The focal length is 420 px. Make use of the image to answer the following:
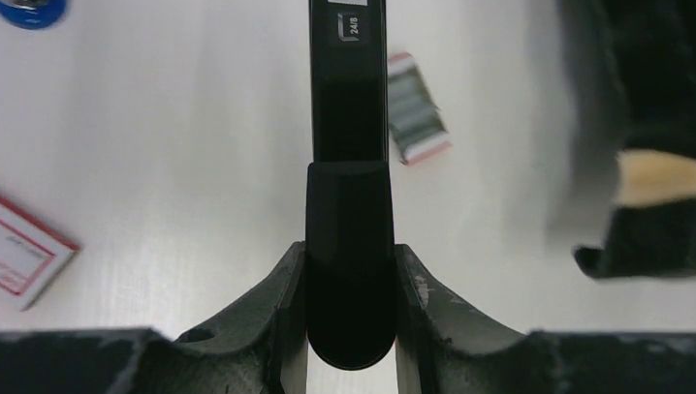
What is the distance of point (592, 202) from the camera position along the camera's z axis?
1.112 feet

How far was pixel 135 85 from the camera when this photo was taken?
0.252 m

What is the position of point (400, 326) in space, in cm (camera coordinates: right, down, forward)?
(1.5, 3.6, 11.5)

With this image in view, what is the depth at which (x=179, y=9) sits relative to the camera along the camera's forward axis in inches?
10.34

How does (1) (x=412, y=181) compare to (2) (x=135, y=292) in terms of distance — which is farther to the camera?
(1) (x=412, y=181)

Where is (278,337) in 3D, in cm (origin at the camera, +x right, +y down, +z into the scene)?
(-1.3, 2.6, 7.7)

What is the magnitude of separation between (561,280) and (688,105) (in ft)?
0.493

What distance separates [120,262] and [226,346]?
0.211 metres

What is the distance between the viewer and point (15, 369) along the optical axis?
32 mm

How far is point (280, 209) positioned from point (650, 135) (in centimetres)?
24.0

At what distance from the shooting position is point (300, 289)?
0.348ft

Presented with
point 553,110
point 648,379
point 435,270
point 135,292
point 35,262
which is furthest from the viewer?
point 553,110

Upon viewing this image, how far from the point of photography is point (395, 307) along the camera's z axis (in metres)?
0.127

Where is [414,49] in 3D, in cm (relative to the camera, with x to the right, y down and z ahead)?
(4.9, -10.7, 30.5)

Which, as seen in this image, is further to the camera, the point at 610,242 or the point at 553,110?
the point at 553,110

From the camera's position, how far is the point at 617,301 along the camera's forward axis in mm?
339

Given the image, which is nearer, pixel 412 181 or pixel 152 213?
pixel 152 213

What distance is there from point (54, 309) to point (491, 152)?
29.9 centimetres

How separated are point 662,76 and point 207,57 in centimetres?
28.6

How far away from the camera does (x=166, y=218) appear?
9.88 inches

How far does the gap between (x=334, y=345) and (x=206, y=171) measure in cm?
17.0

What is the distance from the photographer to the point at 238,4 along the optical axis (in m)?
0.273

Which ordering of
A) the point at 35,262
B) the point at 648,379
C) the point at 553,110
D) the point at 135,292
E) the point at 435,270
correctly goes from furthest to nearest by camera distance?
the point at 553,110
the point at 435,270
the point at 135,292
the point at 35,262
the point at 648,379
